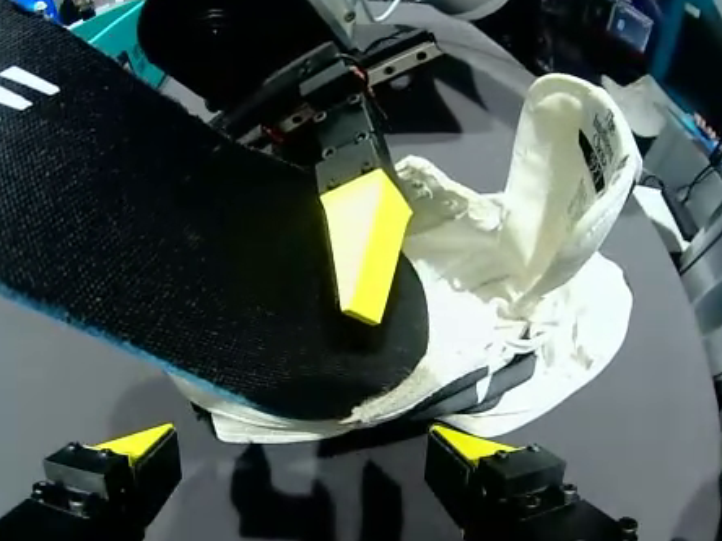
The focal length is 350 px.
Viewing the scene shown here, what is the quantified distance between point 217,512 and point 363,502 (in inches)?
3.35

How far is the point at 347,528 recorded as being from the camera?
15.0 cm

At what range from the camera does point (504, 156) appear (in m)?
0.325

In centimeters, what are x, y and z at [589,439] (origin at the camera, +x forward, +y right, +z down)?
(17.9, 16.5, 10.9)

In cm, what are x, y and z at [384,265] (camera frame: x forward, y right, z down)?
(9.6, 0.7, -0.1)

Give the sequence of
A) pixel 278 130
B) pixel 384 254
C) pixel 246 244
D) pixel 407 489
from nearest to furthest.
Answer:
pixel 246 244 < pixel 384 254 < pixel 278 130 < pixel 407 489

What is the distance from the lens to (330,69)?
11.4 centimetres

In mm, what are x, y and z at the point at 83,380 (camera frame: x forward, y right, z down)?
(178, -198, 75)

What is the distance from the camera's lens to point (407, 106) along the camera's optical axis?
0.363m

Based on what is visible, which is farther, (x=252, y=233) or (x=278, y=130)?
(x=278, y=130)

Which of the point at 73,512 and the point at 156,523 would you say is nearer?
the point at 73,512

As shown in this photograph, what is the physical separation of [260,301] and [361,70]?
10.2 cm

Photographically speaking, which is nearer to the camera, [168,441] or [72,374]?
[168,441]

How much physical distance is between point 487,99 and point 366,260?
413mm

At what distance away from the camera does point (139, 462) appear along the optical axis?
6.0cm

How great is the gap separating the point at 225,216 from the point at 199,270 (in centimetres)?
1.4

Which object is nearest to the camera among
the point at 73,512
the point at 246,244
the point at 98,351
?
the point at 73,512

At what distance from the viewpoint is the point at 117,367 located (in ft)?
0.614

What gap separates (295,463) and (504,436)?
128 mm

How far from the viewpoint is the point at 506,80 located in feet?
1.454

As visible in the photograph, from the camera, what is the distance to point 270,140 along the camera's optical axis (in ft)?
0.445

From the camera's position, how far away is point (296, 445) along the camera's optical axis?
174mm

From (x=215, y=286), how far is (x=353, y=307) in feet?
0.120
